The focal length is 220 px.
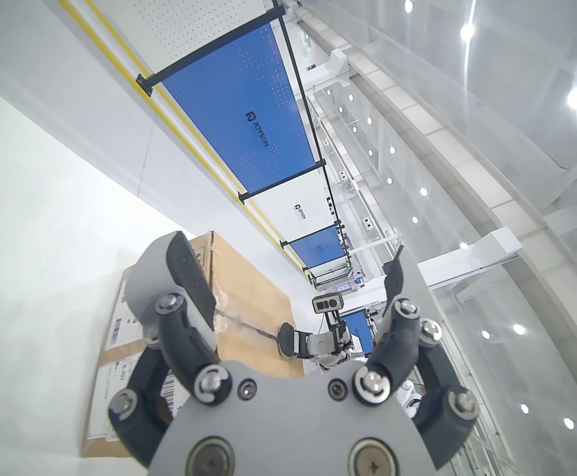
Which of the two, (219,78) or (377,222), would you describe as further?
(377,222)

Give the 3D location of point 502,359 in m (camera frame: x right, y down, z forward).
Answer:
(6.521, 3.822, 6.179)

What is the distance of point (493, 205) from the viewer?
6032 millimetres

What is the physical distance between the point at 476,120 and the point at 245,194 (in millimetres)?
8329

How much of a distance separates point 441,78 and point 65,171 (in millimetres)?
10557

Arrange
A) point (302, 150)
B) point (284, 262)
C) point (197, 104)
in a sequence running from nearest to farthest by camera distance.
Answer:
point (197, 104) < point (302, 150) < point (284, 262)

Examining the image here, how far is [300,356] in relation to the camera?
1.319ft

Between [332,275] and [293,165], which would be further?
[332,275]

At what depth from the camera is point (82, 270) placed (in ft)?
0.884

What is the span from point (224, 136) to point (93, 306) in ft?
7.155

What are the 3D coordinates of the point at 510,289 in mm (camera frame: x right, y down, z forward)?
(6397, 1523, 5955)

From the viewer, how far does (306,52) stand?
30.312 ft

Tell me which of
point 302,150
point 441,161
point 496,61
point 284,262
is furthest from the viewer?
point 441,161

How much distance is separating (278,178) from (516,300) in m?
7.796

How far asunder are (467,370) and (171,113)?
998.7cm

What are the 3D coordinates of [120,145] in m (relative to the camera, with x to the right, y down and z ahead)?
(-1.002, -0.535, 1.185)

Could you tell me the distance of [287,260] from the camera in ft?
13.618

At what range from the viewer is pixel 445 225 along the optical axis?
7.902 m

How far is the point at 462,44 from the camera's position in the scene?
6.080 meters

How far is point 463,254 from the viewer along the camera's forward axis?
6204mm

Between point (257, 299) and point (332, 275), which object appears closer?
point (257, 299)

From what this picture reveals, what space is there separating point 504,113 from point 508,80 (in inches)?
35.79

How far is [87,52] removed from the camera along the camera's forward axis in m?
1.123
